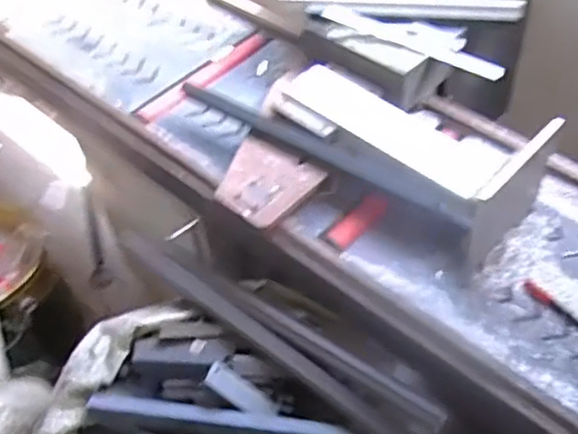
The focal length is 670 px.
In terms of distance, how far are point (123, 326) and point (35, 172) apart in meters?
1.336

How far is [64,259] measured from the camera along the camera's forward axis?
182.2 cm

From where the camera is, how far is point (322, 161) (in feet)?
3.426

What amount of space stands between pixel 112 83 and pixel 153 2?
278 millimetres

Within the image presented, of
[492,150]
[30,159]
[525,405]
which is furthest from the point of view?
[30,159]

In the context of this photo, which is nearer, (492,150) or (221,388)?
(221,388)

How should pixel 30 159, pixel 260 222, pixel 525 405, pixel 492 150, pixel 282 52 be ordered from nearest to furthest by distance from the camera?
pixel 525 405
pixel 260 222
pixel 492 150
pixel 282 52
pixel 30 159

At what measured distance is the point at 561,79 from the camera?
1.639 m

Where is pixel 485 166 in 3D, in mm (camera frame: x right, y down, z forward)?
(314, -81, 1049)

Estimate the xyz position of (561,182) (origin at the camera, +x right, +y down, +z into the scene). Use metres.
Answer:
(0.427, -0.054, 1.021)

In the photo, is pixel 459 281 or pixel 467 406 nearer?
pixel 459 281

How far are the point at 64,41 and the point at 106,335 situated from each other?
64.3 cm

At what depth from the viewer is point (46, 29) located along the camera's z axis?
1.367 meters

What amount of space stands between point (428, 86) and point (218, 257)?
1.536 feet

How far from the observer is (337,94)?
3.596 ft

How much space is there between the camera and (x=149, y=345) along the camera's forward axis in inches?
38.71

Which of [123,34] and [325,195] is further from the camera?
[123,34]

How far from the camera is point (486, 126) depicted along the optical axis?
1.129m

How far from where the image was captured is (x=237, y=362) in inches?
37.42

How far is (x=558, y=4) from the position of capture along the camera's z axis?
1558 mm

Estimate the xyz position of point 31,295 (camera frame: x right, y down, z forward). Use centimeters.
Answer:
(-55.3, 16.9, 148.0)

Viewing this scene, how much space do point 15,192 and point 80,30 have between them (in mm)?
935

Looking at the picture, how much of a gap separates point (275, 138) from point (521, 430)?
776 millimetres
